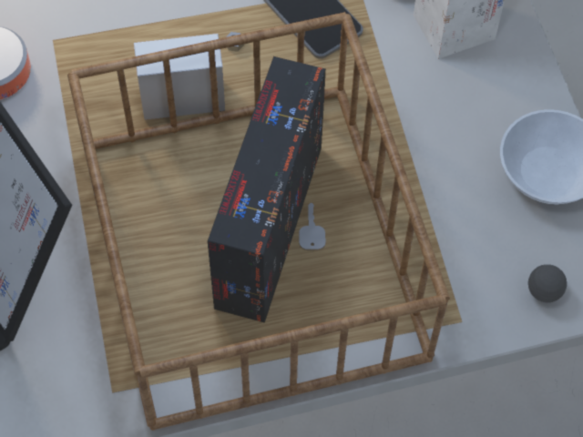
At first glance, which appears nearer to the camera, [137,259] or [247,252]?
[247,252]

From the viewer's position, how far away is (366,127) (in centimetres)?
141.7

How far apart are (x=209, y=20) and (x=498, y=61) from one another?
338 millimetres

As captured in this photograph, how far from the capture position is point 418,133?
59.45 inches

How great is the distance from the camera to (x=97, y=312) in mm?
1403

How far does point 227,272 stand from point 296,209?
0.447 ft

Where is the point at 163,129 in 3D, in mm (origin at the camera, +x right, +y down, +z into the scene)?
(-141, -98, 1495)

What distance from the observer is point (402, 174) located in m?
1.311

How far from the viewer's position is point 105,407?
1.354 metres

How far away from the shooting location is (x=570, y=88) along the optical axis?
7.758ft

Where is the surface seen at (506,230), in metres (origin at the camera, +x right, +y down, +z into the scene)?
(0.230, 0.013, 1.453)

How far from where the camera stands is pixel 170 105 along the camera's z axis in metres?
1.457

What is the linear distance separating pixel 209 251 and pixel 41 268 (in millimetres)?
163

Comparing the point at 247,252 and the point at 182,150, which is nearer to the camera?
the point at 247,252

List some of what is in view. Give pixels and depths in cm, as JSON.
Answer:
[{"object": "ball", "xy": [547, 283], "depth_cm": 138.2}, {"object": "bowl", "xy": [545, 156], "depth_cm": 149.3}]

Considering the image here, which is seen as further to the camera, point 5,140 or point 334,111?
point 334,111

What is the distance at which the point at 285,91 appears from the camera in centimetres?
134.8

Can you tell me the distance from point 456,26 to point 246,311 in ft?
1.335
